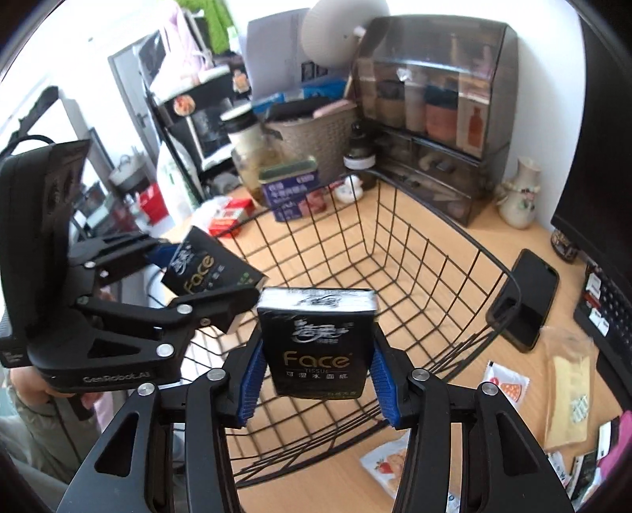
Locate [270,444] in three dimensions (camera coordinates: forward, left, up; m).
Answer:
(0.194, 0.045, -0.181)

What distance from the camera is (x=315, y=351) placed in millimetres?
97

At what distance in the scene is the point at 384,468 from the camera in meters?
0.147

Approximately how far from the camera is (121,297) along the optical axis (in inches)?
41.49

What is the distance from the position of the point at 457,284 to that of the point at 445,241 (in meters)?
0.076

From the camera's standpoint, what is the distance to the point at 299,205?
382 mm

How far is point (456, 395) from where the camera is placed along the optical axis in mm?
67

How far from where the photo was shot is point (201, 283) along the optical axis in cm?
14.5

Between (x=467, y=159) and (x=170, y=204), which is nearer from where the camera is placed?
(x=467, y=159)

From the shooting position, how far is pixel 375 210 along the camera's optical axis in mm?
385

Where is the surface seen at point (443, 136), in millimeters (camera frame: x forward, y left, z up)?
(266, -176, 175)

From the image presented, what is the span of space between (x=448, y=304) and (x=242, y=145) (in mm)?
428

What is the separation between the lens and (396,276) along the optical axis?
29.4 cm

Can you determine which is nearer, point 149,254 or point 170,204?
point 149,254

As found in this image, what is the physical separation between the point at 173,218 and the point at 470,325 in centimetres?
64.0

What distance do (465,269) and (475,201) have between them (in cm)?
11.0

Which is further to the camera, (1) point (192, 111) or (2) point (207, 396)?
(1) point (192, 111)
